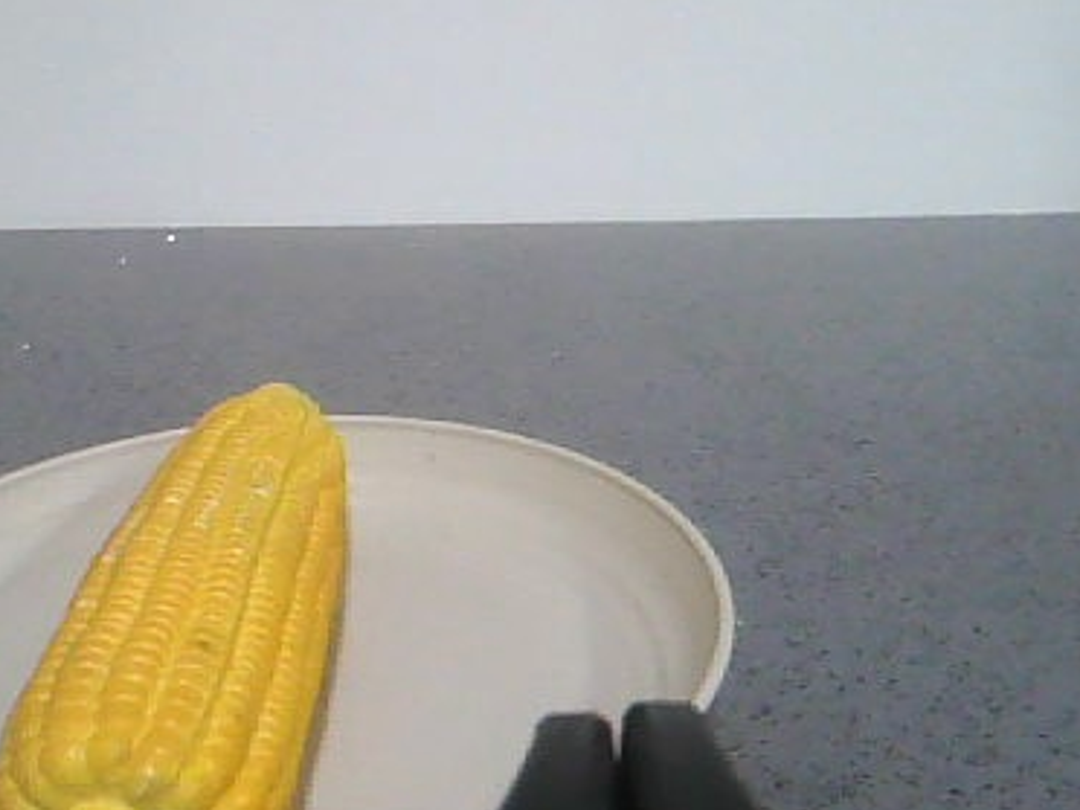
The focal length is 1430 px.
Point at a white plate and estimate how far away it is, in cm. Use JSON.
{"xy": [524, 585], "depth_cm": 36.2}
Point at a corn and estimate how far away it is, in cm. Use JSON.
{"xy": [152, 759], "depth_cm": 22.8}
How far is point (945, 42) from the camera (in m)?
0.695
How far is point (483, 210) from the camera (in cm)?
69.8
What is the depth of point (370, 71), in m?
0.665
